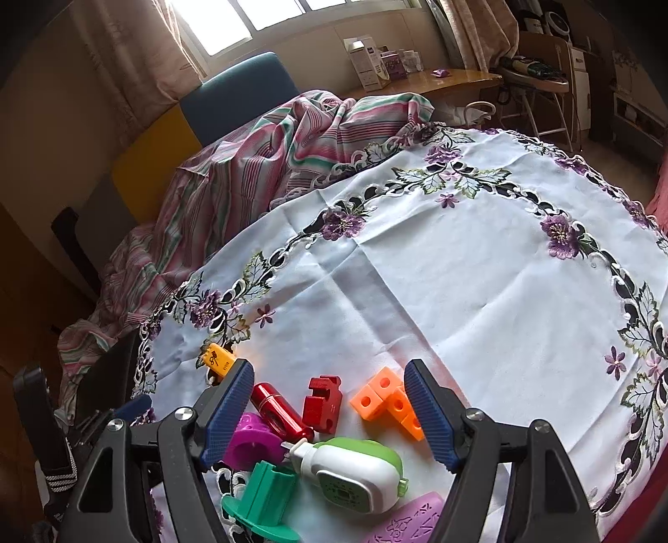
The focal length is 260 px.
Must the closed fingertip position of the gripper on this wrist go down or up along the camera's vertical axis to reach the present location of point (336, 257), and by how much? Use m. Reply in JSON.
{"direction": "up", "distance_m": 0.077}

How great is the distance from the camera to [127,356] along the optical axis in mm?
407

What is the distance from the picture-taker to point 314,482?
0.452 ft

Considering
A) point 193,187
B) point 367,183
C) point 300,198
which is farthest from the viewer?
point 193,187

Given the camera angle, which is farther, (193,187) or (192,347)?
(193,187)

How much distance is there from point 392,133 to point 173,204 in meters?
0.595

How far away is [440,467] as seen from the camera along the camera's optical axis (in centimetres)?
13.7

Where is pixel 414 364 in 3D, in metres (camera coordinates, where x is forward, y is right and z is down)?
(0.111, 0.040, 0.034)

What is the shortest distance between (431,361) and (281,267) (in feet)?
0.730

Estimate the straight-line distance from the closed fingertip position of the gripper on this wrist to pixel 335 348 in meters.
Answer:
0.108

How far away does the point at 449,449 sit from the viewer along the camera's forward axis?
63 mm

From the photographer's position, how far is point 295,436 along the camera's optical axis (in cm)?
17.6

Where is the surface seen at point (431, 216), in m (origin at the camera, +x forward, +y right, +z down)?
(0.281, 0.124, -0.091)

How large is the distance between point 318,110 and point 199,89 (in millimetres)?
580

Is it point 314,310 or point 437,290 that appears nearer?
point 437,290

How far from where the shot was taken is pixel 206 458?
2.32 inches

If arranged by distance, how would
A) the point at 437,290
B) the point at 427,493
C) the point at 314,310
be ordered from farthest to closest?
the point at 314,310 → the point at 437,290 → the point at 427,493

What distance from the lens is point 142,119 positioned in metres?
0.630

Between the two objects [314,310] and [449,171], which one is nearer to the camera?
[314,310]

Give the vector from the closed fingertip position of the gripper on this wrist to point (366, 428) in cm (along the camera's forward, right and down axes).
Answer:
(5.1, 2.9, 7.1)

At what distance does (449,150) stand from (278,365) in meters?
0.411

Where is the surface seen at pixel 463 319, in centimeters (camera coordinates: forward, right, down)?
(19.8, 11.6, 2.4)

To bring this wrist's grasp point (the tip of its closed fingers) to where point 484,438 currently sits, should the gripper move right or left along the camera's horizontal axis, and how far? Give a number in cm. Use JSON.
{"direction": "right", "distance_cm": 4.6}

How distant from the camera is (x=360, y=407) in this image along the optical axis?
0.574ft

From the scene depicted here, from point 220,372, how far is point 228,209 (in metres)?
0.388

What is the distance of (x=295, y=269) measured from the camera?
0.316m

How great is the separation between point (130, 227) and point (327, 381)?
3.338 ft
